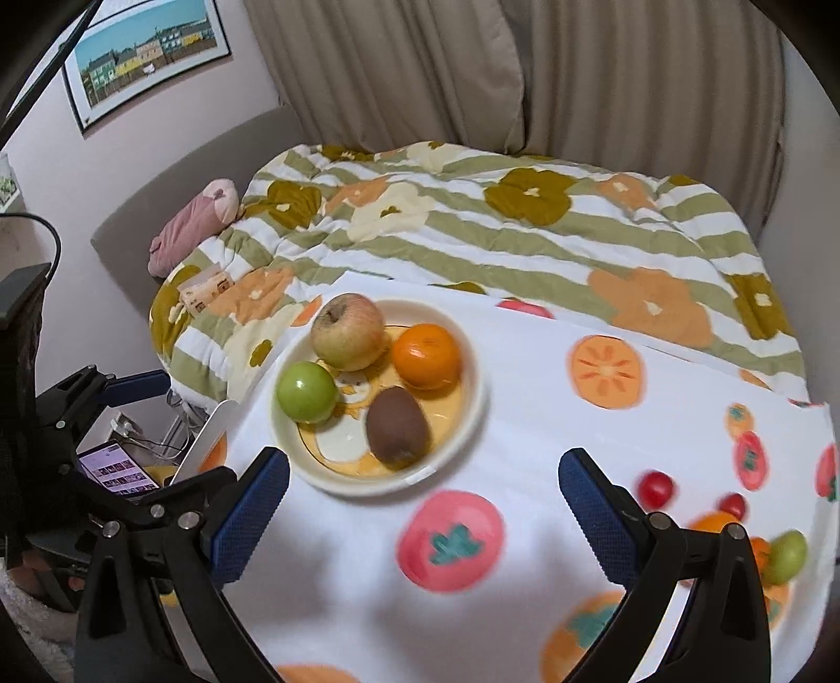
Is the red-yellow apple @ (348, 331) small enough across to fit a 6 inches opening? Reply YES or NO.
YES
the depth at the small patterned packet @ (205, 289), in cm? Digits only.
70.9
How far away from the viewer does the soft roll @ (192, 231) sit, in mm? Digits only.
779
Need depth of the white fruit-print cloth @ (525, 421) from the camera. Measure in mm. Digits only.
258
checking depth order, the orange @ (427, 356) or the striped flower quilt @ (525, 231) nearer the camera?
orange
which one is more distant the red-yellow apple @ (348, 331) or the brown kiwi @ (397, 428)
red-yellow apple
